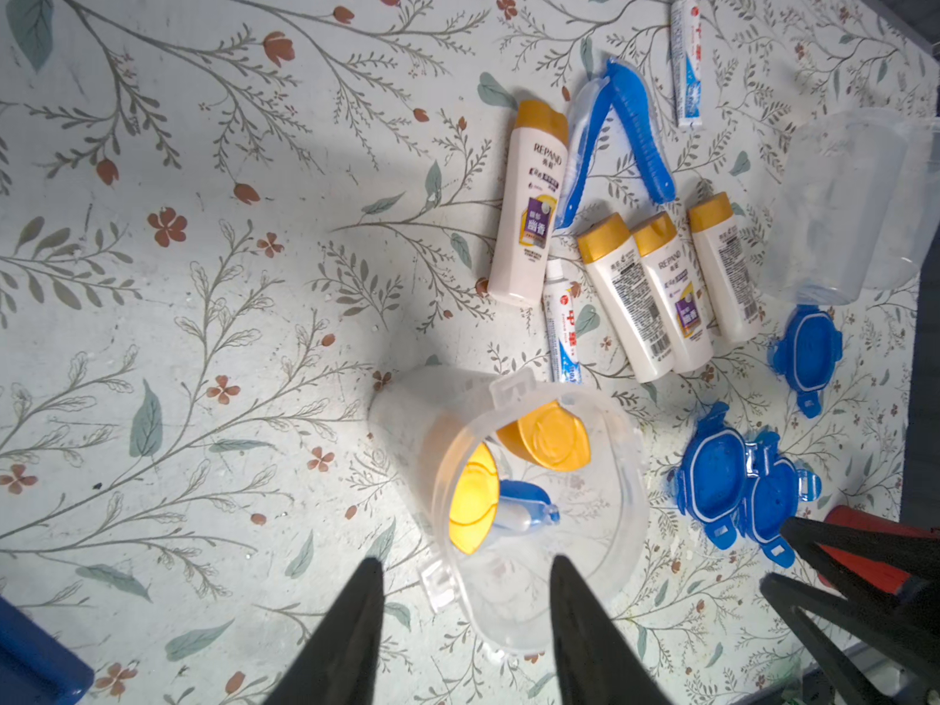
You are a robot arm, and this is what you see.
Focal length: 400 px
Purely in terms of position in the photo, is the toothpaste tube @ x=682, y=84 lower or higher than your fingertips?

higher

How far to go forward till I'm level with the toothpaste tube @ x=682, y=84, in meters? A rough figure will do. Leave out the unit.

0.31

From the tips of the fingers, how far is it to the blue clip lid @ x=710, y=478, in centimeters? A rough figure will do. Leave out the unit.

36

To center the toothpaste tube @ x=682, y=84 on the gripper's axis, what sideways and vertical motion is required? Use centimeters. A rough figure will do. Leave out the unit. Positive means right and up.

+18, +12

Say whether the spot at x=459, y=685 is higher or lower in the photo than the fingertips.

lower

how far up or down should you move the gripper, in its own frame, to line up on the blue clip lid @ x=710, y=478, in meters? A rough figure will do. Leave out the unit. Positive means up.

-0.17

